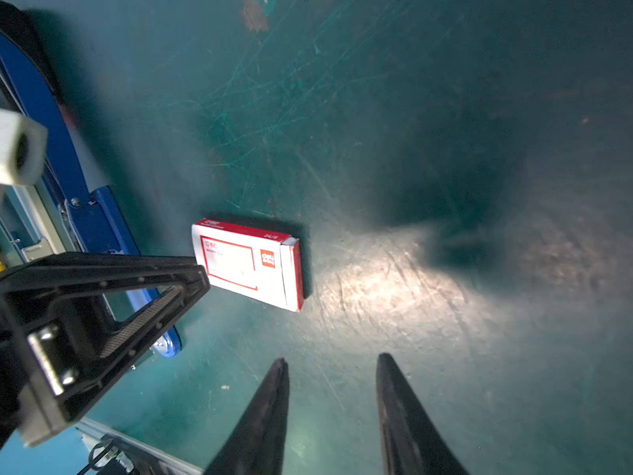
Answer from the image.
<question>Estimate how far from the lens the spot at (x=539, y=164) is. I need it in centimeters. Round it. Leave out the unit.</question>
<answer>8</answer>
<question>checking depth order, the spot at (x=107, y=373) or the spot at (x=615, y=233) nearer the camera?</question>
<answer>spot at (x=615, y=233)</answer>
<question>Under 40 centimeters from the camera, the spot at (x=224, y=220)?</question>
<answer>Yep</answer>
<question>How far does the spot at (x=615, y=233) sit from the spot at (x=515, y=212)? I need it in centimeters. Round it. Leave out the unit.</question>
<answer>3</answer>
<question>What distance is there between the spot at (x=107, y=373) and the spot at (x=539, y=164)? I need it in centimeters. Round it. Leave out the unit.</question>
<answer>20</answer>
<question>Camera-to-spot at (x=515, y=212) range? I need it in centimeters. Round it. Leave out the unit.</question>
<answer>9</answer>
<question>Looking at this photo, what's the depth of the spot at (x=19, y=97)? I need it in centimeters. Round it. Leave out the unit.</question>
<answer>19</answer>
